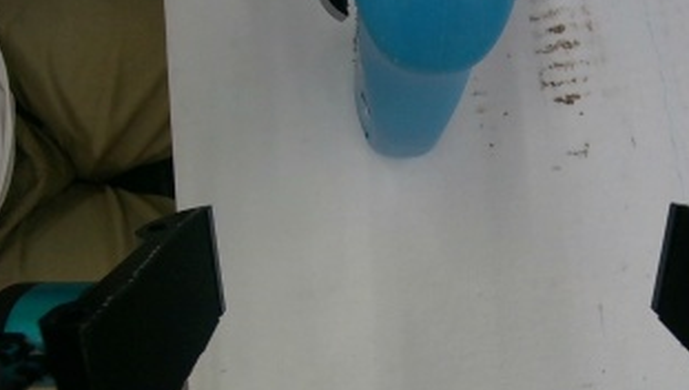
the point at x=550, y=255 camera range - 269 mm.
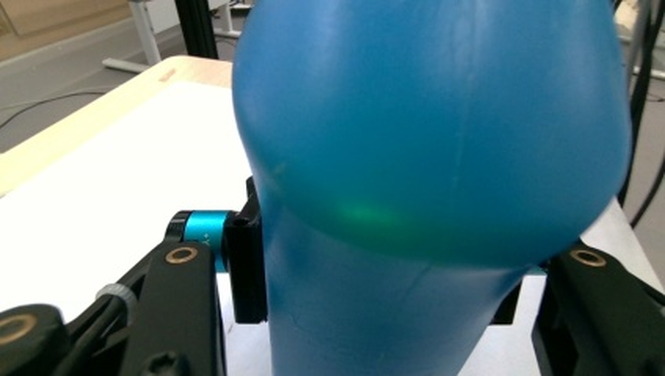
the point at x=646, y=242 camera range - 1218 mm.
